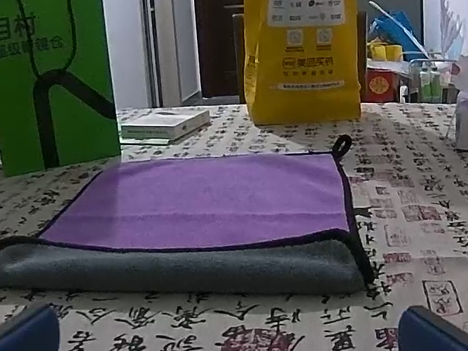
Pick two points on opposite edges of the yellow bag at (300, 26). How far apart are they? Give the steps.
Actual size ~ 18.2 cm
Opposite edges: (244, 28), (356, 25)
Apparent size = sqrt((356 - 244)**2 + (28 - 25)**2) = 112 px
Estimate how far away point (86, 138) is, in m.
0.697
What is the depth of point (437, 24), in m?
2.646
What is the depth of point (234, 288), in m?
0.357
